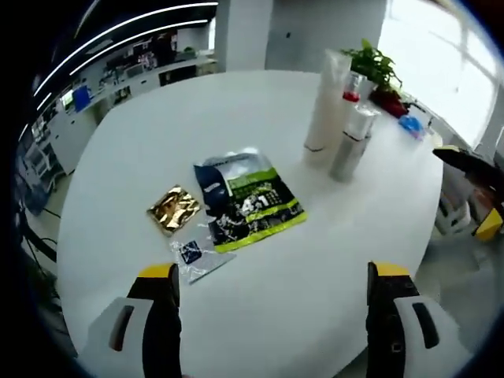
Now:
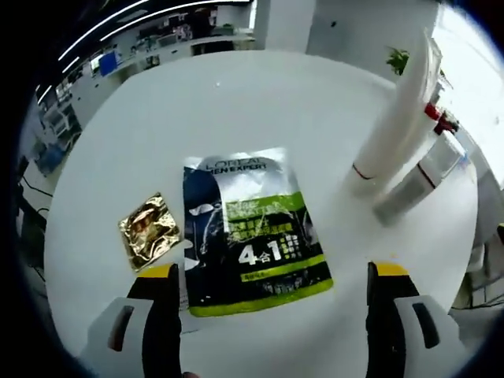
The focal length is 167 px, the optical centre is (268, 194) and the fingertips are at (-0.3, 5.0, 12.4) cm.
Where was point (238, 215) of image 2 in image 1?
[237, 186]
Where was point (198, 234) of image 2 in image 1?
[213, 200]
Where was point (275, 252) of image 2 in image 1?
[264, 202]
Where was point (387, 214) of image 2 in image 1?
[338, 172]
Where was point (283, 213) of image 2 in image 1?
[265, 180]
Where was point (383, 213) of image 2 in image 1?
[335, 172]
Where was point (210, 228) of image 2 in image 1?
[220, 196]
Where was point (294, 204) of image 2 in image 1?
[270, 174]
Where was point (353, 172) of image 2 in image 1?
[306, 150]
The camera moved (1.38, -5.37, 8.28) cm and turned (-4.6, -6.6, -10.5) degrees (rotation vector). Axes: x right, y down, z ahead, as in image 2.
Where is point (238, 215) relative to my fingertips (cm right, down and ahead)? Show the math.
Same point in image 1: (237, 186)
Lens distortion: small
Without the rotation = (237, 186) rotated by (4.6, 6.6, 10.5) degrees = (259, 169)
Shift in y = 169 - 215 = -46 px
Pixels from centre = 169 - 194 = -25 px
Depth = (focal length * move down - pixels from centre * move ahead) / shift = (167 * (-5.37) - (-25) * 8.28) / (-46) = (-896.79 - (-207)) / (-46) = -689.79 / (-46) = 15.0 cm
Right of the camera = (x - centre x) * depth / focal length = (238 - 268) * 15.0 / 167 = -2.7 cm
Down from the camera = (y - centre y) * depth / focal length = (215 - 194) * 15.0 / 167 = 1.9 cm
From the fingertips = (right, down, depth) - fingertips = (-2.7, 1.9, 15.0) - (-0.3, 5.0, 12.4) = (-2.4, -3.1, 2.6) cm
Between the fingers? no
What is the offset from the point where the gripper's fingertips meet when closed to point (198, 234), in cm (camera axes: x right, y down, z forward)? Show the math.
Same point in image 1: (213, 200)
Lens distortion: too large to triangulate
Depth: about 13.3 cm
Right of the camera: about -6.0 cm
Down from the camera: about 3.5 cm
From the fingertips = (right, down, depth) - fingertips = (-6.0, 3.5, 13.3) - (-0.3, 5.0, 12.4) = (-5.7, -1.5, 0.9) cm
Between the fingers? no
